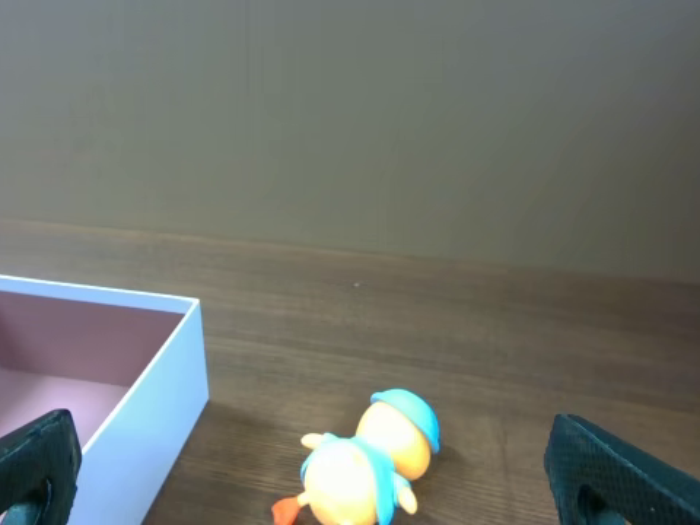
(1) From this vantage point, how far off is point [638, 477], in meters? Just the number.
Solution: 0.073
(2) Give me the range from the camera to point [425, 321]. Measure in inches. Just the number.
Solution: 19.4
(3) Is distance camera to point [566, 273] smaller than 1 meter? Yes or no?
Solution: Yes.
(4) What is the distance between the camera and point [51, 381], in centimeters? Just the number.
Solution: 36.5
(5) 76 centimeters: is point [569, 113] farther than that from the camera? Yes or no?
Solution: No.
